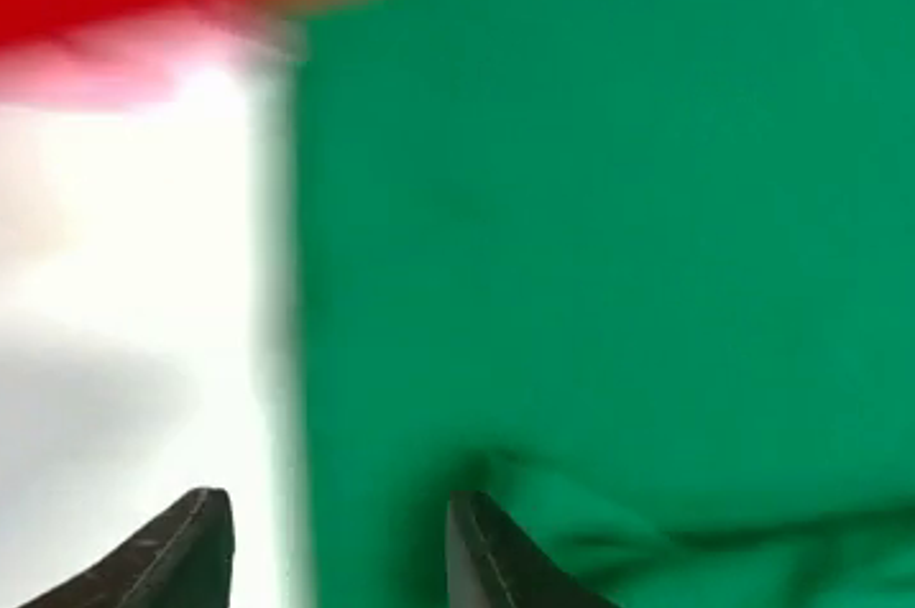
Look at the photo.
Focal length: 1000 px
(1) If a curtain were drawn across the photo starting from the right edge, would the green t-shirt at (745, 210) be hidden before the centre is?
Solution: yes
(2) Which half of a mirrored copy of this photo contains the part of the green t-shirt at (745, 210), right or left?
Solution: left
